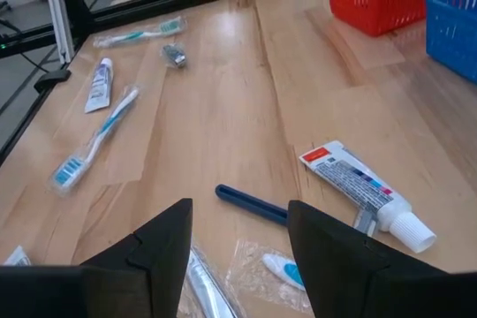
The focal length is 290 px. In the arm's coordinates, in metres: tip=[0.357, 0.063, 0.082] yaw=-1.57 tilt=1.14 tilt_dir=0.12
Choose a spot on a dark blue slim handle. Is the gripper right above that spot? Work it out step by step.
Dark blue slim handle: at (253, 205)
Going straight down, the gripper lands at: (274, 295)
Offset right in the picture: about -0.007 m
Offset up in the picture: about 0.063 m
Picture right, in the arm's axes = (cos(yaw), sin(yaw)) = (cos(-1.57), sin(-1.57)) = (0.001, -1.000)
Picture up, in the arm's axes = (-sin(yaw), cos(yaw)) = (1.000, 0.001)
Move = offset right * picture right + offset up * picture up = -0.007 * (0.001, -1.000) + 0.063 * (1.000, 0.001) = (0.063, 0.007) m
Goal = tip + move = (0.357, 0.063) + (0.063, 0.007) = (0.420, 0.070) m
Length of the move = sqrt(0.063^2 + 0.007^2) = 0.063 m
Lined up (within 0.02 m)? 0.063 >= 0.02, so no
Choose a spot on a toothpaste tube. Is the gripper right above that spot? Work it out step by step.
Toothpaste tube: at (366, 194)
Going straight down, the gripper lands at: (274, 295)
Offset right in the picture: about 0.068 m
Offset up in the picture: about 0.051 m
Picture right, in the arm's axes = (cos(yaw), sin(yaw)) = (cos(-1.57), sin(-1.57)) = (0.001, -1.000)
Picture up, in the arm's axes = (-sin(yaw), cos(yaw)) = (1.000, 0.001)
Move = offset right * picture right + offset up * picture up = 0.068 * (0.001, -1.000) + 0.051 * (1.000, 0.001) = (0.051, -0.068) m
Goal = tip + move = (0.357, 0.063) + (0.051, -0.068) = (0.408, -0.005) m
Length of the move = sqrt(0.051^2 + (-0.068)^2) = 0.085 m
Lined up (within 0.02 m)? 0.085 >= 0.02, so no
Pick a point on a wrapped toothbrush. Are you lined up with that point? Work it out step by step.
Wrapped toothbrush: at (97, 140)
Going straight down, the gripper lands at: (274, 295)
Offset right in the picture: about -0.170 m
Offset up in the picture: about 0.171 m
Picture right, in the arm's axes = (cos(yaw), sin(yaw)) = (cos(-1.57), sin(-1.57)) = (0.001, -1.000)
Picture up, in the arm's axes = (-sin(yaw), cos(yaw)) = (1.000, 0.001)
Move = offset right * picture right + offset up * picture up = -0.170 * (0.001, -1.000) + 0.171 * (1.000, 0.001) = (0.171, 0.170) m
Goal = tip + move = (0.357, 0.063) + (0.171, 0.170) = (0.528, 0.233) m
Length of the move = sqrt(0.171^2 + 0.170^2) = 0.241 m
Lined up (within 0.02 m)? 0.241 >= 0.02, so no
